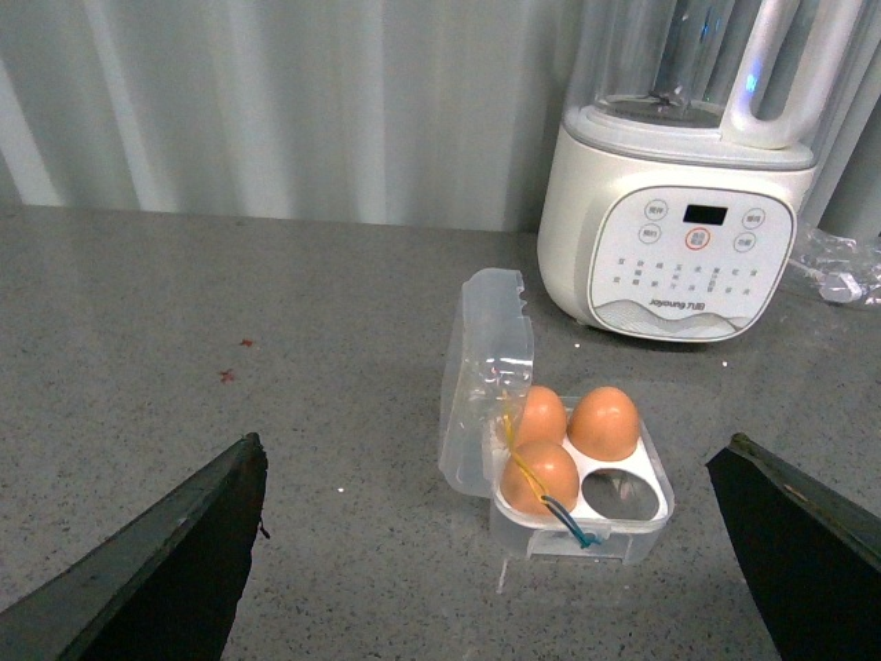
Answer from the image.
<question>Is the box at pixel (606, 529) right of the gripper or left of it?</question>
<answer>Right.</answer>
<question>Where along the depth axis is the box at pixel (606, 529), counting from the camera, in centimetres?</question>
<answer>About 27.9 centimeters.</answer>
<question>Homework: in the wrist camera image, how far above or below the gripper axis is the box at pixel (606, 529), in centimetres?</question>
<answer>Down 15.5 centimeters.</answer>
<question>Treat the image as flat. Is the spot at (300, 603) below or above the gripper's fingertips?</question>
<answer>Below.</answer>
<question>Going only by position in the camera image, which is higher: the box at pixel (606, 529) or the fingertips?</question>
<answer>The fingertips.</answer>
